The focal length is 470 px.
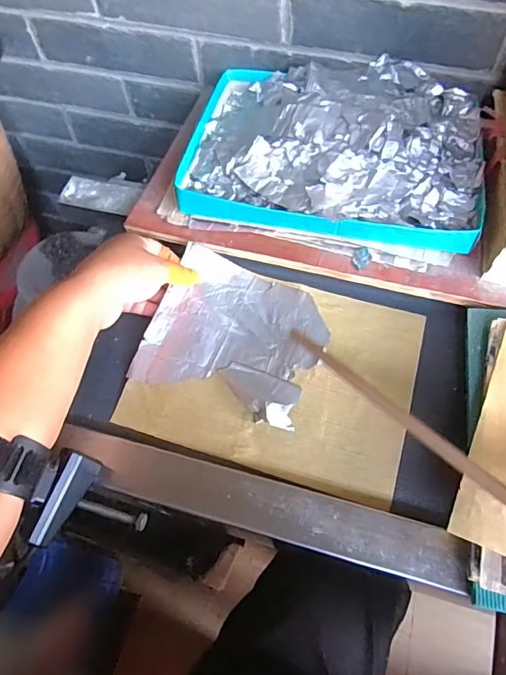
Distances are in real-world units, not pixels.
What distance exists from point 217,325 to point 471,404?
0.232 m

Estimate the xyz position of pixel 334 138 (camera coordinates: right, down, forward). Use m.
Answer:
(0.080, -0.196, 0.464)

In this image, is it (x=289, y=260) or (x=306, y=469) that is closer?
(x=306, y=469)

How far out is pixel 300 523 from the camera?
0.356 m

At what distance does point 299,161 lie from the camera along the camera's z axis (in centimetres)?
46.2

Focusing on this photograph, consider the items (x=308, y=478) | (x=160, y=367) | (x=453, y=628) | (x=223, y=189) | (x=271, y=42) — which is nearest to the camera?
(x=308, y=478)

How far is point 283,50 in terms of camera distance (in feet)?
1.780

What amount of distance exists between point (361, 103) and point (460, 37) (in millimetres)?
128

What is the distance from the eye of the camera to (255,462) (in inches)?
15.43

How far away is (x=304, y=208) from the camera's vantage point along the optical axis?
443 mm

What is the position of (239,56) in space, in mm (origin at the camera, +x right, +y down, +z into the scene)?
(-16, -341, 572)

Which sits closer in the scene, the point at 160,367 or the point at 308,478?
the point at 308,478

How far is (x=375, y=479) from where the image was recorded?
1.249 ft

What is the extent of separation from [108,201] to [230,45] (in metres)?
0.242

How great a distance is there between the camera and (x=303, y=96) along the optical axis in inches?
18.92

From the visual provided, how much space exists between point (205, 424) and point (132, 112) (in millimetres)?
511

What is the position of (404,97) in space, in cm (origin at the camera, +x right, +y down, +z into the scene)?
(15.8, -25.0, 49.1)

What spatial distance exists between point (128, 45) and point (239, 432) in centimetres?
52.0

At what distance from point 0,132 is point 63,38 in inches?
6.58

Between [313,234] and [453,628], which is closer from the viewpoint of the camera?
[313,234]

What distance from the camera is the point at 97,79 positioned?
0.655 metres

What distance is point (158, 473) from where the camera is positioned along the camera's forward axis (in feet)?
1.269

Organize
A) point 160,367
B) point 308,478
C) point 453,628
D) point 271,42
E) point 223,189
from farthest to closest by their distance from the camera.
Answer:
point 453,628
point 271,42
point 223,189
point 160,367
point 308,478
